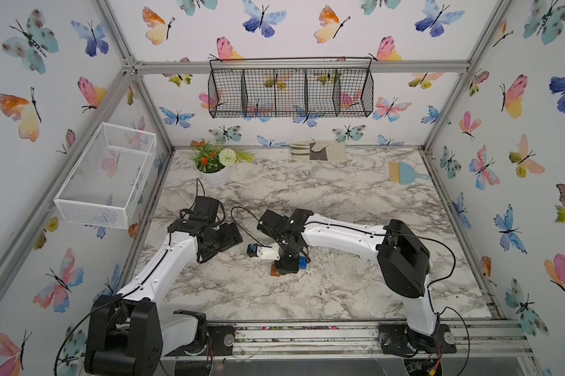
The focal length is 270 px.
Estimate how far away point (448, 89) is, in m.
1.044
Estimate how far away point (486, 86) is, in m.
0.920
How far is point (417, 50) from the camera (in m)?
0.925
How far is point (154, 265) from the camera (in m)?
0.495
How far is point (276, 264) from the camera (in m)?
0.744
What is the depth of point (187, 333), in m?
0.609
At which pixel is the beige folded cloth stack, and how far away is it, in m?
(333, 151), 1.226 m
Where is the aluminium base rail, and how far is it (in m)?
(311, 341), 0.764 m
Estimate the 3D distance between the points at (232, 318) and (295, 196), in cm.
47.2
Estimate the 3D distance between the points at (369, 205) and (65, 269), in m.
0.967
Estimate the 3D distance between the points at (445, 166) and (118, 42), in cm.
131.0
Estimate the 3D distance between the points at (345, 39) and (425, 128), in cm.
55.6
